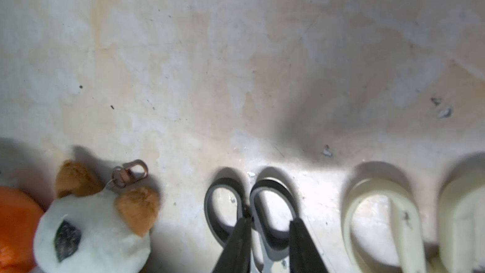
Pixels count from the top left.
Prompt: With 0.037 m more along my pointing direction, would I still be short of the scissors at pixel x=274, y=245? Return JSON.
Response: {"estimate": false}

Prompt: Compute the x-y correction (tool frame, no approach) needed to point the gripper at the scissors at pixel x=274, y=245. [metres] Return JSON. Use signs: + is left and up.
Response: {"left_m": -0.007, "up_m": -0.039}

